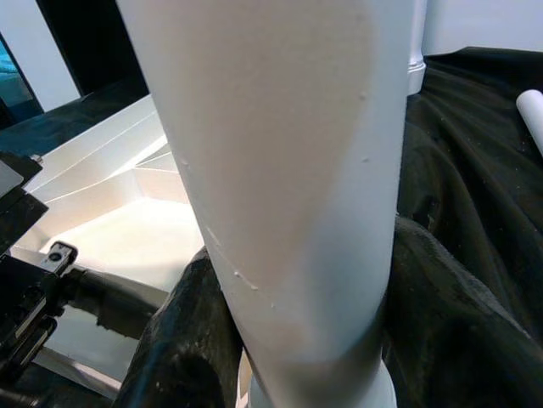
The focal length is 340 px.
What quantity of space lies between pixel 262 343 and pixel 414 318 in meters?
0.028

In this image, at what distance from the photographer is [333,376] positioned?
0.220 ft

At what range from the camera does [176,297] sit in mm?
63

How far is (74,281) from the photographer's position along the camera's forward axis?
150 millimetres

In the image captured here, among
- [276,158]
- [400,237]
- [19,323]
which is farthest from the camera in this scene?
[19,323]

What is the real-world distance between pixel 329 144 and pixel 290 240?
0.016 metres

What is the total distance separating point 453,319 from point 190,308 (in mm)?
44

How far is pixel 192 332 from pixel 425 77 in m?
0.678

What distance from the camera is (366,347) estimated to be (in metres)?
0.068

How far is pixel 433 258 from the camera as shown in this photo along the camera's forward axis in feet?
0.212

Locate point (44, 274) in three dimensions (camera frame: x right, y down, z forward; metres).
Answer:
(-0.091, 0.030, 0.138)

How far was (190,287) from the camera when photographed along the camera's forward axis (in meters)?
0.064

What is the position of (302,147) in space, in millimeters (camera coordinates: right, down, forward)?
(4, -7, 49)

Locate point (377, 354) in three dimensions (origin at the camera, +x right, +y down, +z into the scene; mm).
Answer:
(23, 34, 74)

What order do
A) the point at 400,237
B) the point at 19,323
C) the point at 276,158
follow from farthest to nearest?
the point at 19,323 → the point at 400,237 → the point at 276,158

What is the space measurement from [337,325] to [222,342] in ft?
0.067

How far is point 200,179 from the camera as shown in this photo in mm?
53

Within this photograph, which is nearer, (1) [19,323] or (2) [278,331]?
(2) [278,331]

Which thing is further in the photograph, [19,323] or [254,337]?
[19,323]

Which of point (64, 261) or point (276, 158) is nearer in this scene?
point (276, 158)

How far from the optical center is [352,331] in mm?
63

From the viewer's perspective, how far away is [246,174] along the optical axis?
5.1cm

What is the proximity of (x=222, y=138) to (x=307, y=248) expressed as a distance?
2.1 cm
